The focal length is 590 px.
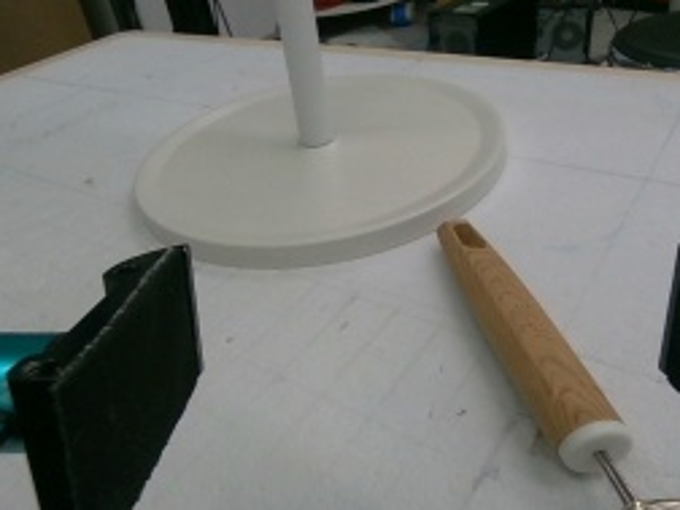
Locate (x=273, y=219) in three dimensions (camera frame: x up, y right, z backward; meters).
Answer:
(0.016, -0.030, -0.271)

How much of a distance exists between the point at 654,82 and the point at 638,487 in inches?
11.67

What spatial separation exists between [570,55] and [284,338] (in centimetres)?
167.7

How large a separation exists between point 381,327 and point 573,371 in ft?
0.245

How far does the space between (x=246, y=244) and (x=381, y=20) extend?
2.772m

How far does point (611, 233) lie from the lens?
24.3cm

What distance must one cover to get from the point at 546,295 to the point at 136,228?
8.16 inches

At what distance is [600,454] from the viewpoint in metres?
0.151

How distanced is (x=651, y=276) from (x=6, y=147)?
1.425 feet

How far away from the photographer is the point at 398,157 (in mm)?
299

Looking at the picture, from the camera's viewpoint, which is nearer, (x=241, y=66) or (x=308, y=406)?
(x=308, y=406)

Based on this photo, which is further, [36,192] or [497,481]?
[36,192]

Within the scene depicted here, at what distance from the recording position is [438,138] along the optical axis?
309 millimetres

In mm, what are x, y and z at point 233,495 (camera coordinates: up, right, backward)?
(-70, -31, -172)

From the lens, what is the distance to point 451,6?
165.4cm

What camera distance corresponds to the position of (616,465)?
159mm

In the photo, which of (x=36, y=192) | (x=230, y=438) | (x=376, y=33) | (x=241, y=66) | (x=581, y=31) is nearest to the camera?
(x=230, y=438)

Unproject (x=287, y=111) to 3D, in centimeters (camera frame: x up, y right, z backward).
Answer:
(9.2, -3.3, -37.8)

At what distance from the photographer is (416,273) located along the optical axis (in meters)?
0.241

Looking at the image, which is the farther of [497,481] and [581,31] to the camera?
[581,31]

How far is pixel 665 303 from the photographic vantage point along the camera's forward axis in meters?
0.206

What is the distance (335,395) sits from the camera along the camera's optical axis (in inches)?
7.72

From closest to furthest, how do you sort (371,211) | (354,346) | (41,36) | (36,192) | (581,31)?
(354,346) < (371,211) < (36,192) < (581,31) < (41,36)
